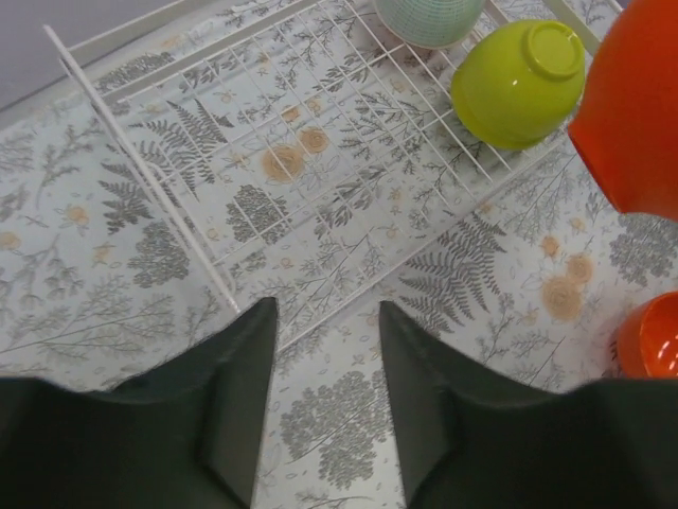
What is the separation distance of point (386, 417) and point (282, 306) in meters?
0.134

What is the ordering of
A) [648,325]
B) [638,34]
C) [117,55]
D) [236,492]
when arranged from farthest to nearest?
1. [117,55]
2. [648,325]
3. [638,34]
4. [236,492]

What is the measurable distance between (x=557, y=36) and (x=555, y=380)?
0.310 metres

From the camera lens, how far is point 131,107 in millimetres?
404

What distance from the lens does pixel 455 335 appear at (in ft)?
1.295

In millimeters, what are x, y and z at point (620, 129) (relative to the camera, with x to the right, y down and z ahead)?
(114, -51, 162)

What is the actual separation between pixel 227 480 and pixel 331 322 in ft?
0.943

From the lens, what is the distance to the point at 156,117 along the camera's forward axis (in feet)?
1.329

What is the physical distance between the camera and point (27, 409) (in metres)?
0.037

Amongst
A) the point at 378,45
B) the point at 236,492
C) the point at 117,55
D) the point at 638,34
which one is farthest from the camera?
the point at 378,45

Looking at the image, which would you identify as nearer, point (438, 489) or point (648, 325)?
point (438, 489)

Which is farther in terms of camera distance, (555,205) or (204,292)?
(555,205)

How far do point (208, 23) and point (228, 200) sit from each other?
8.06 inches

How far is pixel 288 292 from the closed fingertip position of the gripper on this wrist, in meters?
0.235

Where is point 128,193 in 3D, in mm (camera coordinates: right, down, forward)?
(-187, -60, 382)

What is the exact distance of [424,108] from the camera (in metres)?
0.454

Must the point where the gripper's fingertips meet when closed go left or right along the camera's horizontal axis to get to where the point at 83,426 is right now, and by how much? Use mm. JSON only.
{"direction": "left", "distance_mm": 26}

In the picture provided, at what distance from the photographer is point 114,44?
424mm

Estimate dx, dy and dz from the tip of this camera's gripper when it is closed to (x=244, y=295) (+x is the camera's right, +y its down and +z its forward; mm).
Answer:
(-76, 15, 225)

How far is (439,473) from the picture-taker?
0.082 meters

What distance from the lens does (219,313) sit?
0.367 meters

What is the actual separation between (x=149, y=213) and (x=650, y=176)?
0.365 meters

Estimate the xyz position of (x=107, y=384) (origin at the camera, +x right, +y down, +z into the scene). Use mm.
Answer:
(-184, 104, 339)

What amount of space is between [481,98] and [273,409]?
33.0 centimetres

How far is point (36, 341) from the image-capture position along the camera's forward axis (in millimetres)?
339

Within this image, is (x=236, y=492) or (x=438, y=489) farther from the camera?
(x=236, y=492)

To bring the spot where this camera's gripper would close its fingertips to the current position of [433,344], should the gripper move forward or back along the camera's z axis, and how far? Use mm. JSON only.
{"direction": "back", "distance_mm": 46}
